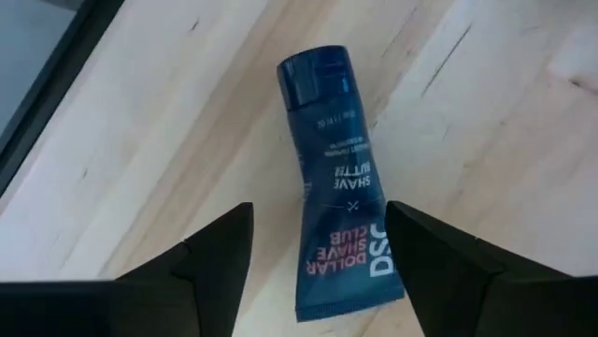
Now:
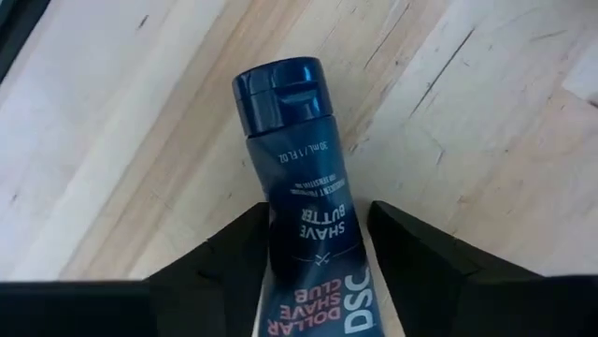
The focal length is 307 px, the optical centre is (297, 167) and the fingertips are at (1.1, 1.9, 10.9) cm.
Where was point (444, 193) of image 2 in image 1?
[450, 159]
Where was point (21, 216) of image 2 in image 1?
[89, 189]
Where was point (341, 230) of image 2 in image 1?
[367, 183]
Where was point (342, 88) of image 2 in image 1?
[363, 74]
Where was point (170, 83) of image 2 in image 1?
[218, 74]
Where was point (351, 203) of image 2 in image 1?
[374, 165]
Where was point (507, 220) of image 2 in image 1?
[505, 180]
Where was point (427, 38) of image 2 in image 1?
[433, 33]
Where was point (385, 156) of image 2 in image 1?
[400, 130]
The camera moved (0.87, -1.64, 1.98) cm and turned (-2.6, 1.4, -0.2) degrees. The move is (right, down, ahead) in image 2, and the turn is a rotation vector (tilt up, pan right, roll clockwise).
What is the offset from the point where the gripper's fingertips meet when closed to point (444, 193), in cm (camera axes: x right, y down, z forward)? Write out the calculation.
Same point in image 1: (450, 159)
Lens distortion: small
With the camera's turn undone = (450, 159) rotated by (2.6, -1.4, 0.2) degrees = (441, 146)
Parallax in y = 146 - 193 = -47 px
Pixels from centre = 146 - 167 = -21 px
Depth = (focal length * move down - pixels from centre * move ahead) / parallax = (307 * (-1.64) - (-21) * 1.98) / (-47) = (-503.48 - (-41.58)) / (-47) = -461.9 / (-47) = 9.8 cm
Right of the camera = (x - centre x) * depth / focal length = (444 - 297) * 9.8 / 307 = 4.7 cm
Down from the camera = (y - centre y) * depth / focal length = (193 - 167) * 9.8 / 307 = 0.8 cm
From the fingertips = (right, down, depth) - fingertips = (4.7, 0.8, 9.8) - (1.1, 1.9, 10.9) = (3.6, -1.1, -1.1) cm
Between the fingers? maybe
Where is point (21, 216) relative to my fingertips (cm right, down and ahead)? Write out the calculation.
Same point in image 1: (89, 189)
Lens distortion: small
With the camera's turn undone = (89, 189) rotated by (2.6, -1.4, 0.2) degrees = (78, 175)
Parallax in x = 78 - 21 = 57 px
Pixels from centre = 78 - 297 = -219 px
Depth = (focal length * move right - pixels from centre * move ahead) / parallax = (307 * 0.87 - (-219) * 1.98) / 57 = (267.09 - (-433.62)) / 57 = 700.71 / 57 = 12.3 cm
Right of the camera = (x - centre x) * depth / focal length = (21 - 297) * 12.3 / 307 = -11.1 cm
Down from the camera = (y - centre y) * depth / focal length = (216 - 167) * 12.3 / 307 = 2.0 cm
From the fingertips = (right, down, depth) - fingertips = (-11.1, 2.0, 12.3) - (1.1, 1.9, 10.9) = (-12.2, 0.1, 1.4) cm
Between the fingers? no
